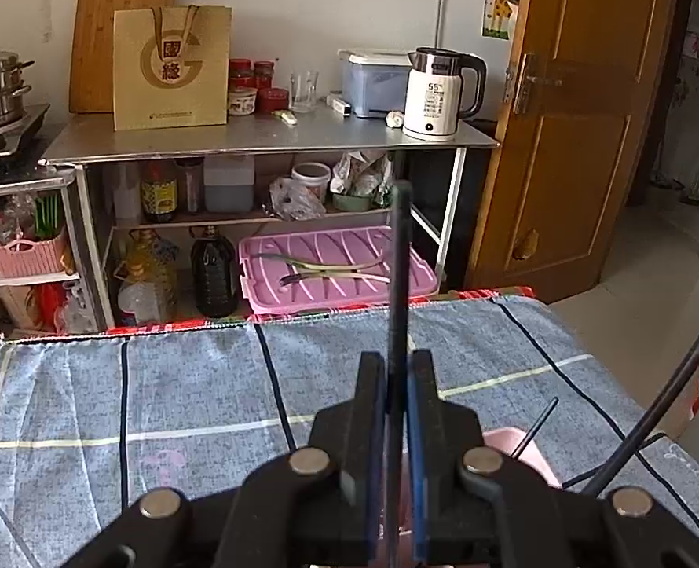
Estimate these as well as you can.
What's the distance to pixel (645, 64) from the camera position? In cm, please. Around 139.9 cm.
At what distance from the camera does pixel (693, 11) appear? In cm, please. Pixel (693, 11) sits about 233.8 cm away.
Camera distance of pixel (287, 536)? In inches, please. 2.6 in, roughly.
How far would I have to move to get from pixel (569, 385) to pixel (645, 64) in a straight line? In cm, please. I get 151.2 cm.
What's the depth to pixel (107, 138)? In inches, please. 42.2 in or so.
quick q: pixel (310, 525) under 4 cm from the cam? No.
